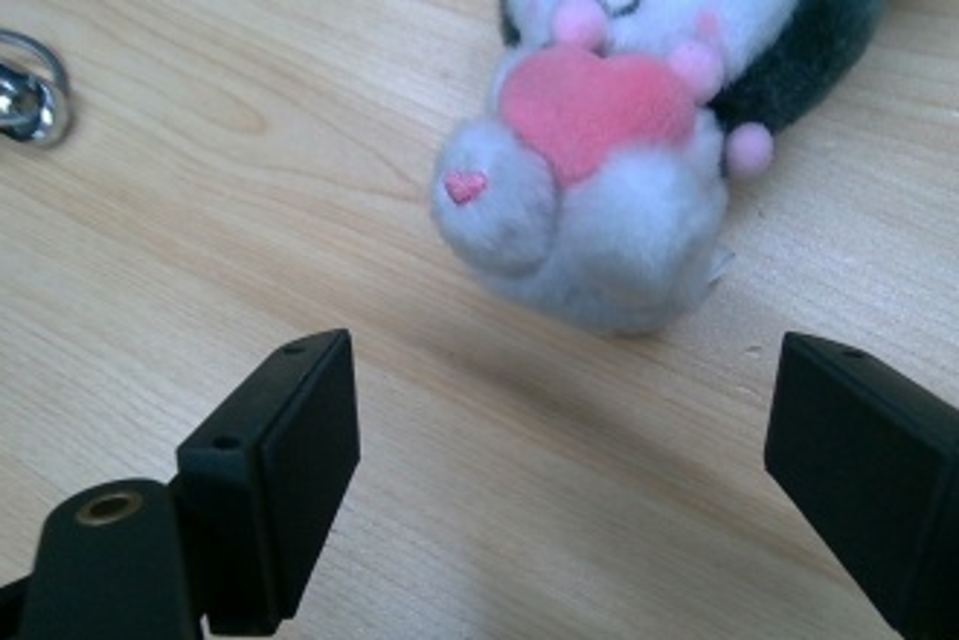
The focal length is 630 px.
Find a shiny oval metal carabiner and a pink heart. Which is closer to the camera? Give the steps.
Shiny oval metal carabiner: pixel (30, 117), depth ≈ 16.6 cm
Pink heart: pixel (585, 103), depth ≈ 9.9 cm
Compare the depths: 9.9 < 16.6
Answer: pink heart
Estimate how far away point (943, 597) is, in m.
0.070
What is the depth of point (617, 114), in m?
0.098
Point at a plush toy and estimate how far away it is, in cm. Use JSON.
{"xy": [649, 88], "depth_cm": 10.0}
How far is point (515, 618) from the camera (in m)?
0.135
